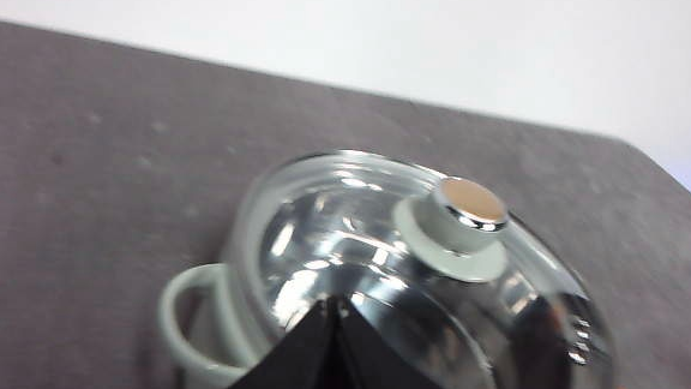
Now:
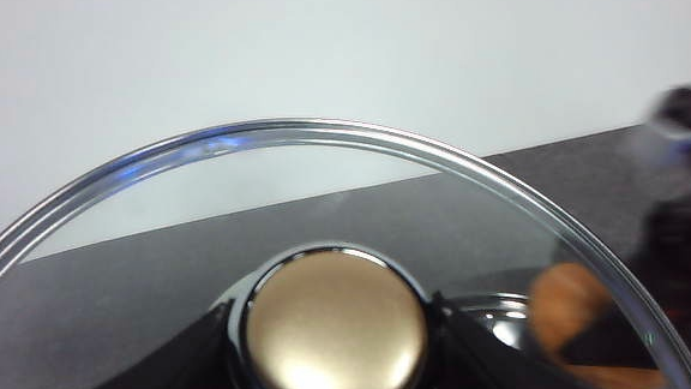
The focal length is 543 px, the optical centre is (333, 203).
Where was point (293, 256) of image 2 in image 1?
moved
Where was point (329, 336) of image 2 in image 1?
moved
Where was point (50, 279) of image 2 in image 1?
out of view
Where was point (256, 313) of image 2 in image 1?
moved
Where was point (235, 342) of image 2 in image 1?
on the gripper
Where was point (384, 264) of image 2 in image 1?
moved
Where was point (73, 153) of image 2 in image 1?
out of view
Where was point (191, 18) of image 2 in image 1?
out of view
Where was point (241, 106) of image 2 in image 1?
out of view
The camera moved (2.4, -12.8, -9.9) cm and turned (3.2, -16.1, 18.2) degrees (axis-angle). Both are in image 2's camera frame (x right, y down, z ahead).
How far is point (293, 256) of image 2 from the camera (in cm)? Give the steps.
Same point in image 1: it moved, so can't triangulate
Depth ≈ 10.9 cm
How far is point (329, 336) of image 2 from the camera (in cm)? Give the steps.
Same point in image 1: it moved, so can't triangulate
Depth ≈ 9.7 cm
